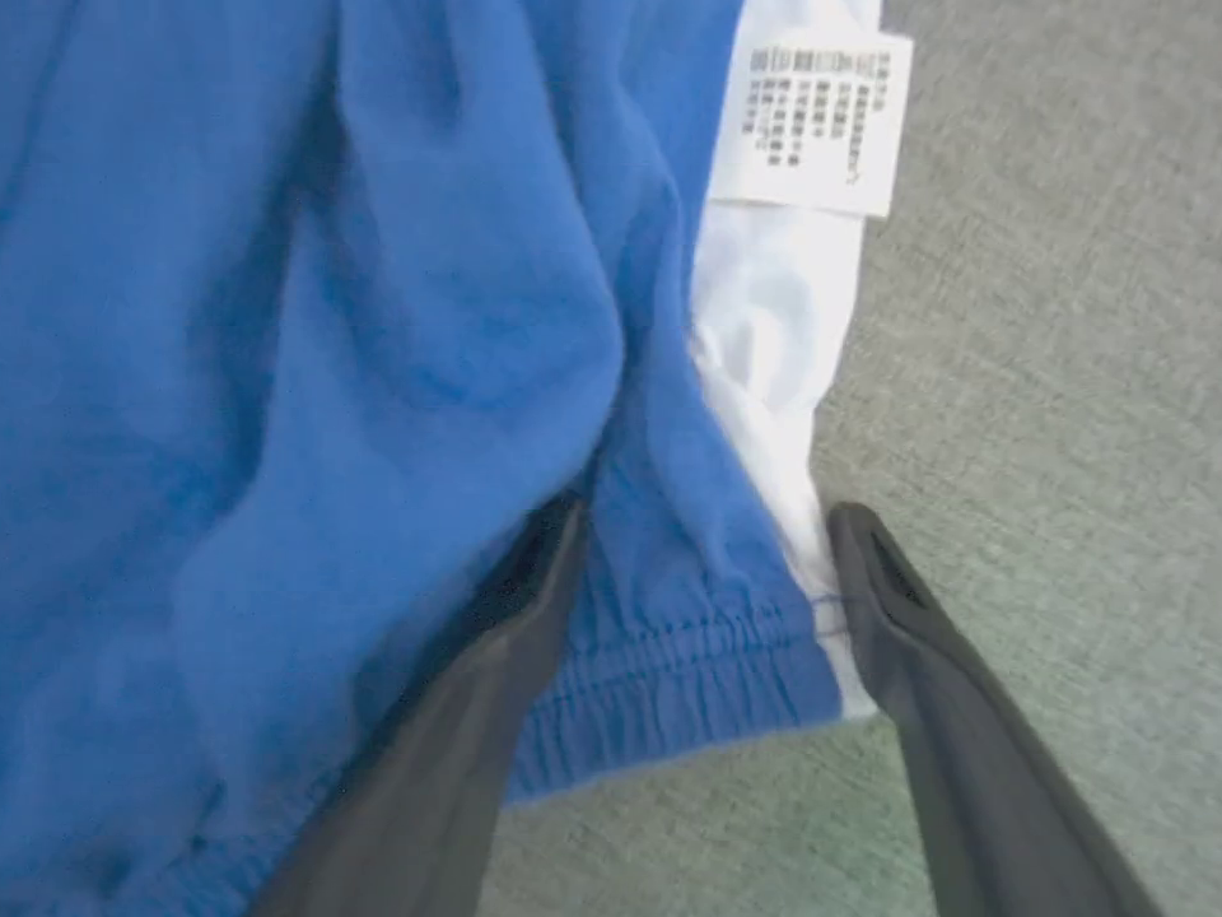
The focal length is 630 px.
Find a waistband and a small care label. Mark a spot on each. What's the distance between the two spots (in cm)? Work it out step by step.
Waistband: at (685, 675), depth ≈ 9.7 cm
Small care label: at (817, 122), depth ≈ 10.1 cm
Offset in the image plane ≈ 9.0 cm
Depth offset = 10.1 - 9.7 = 0.4 cm
Total distance = √(offset in the image plane² + depth offset²) = √(9.0² + 0.4²) = 9.0 cm
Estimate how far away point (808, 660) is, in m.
0.10
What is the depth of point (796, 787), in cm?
10.0
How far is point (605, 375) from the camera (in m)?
0.09
